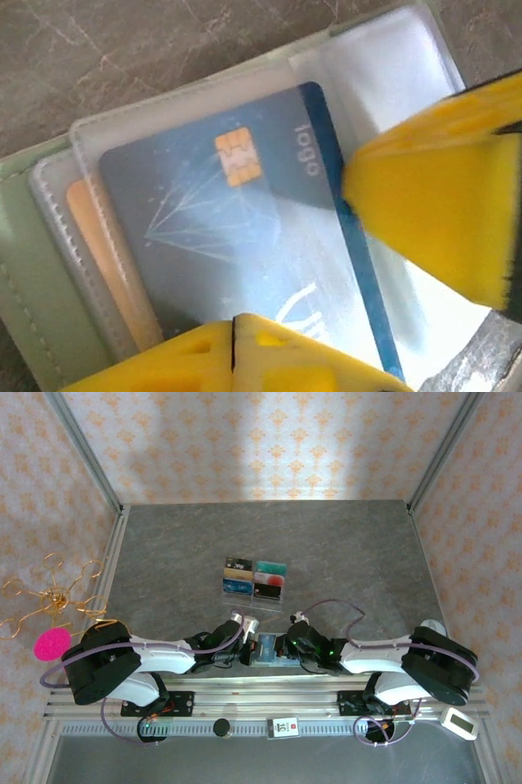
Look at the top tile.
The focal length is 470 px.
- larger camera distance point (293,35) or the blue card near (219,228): Point (293,35)
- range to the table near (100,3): 10.1 centimeters
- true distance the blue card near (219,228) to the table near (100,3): 5.8 centimeters
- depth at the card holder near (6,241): 8.2 centimeters
